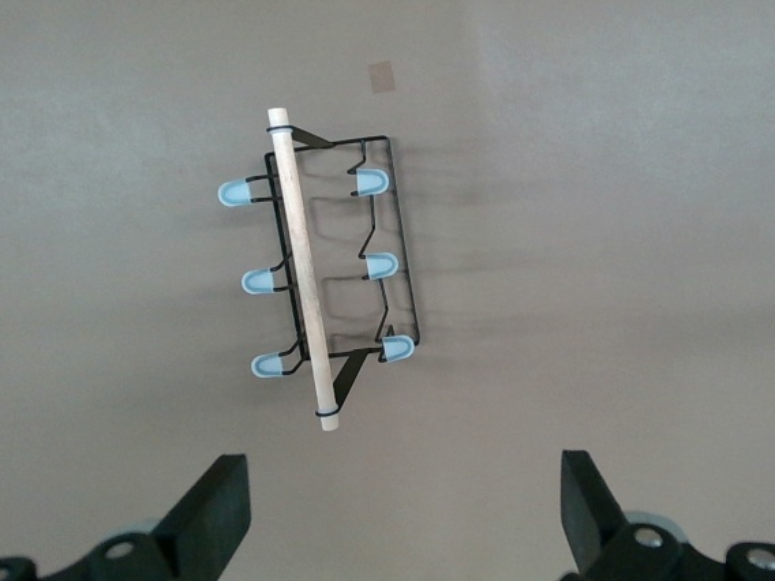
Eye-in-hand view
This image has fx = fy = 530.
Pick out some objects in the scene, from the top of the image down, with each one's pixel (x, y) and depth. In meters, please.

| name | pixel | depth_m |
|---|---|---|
| white wooden rod | [280, 131] | 0.381 |
| black wire rack | [294, 356] | 0.589 |

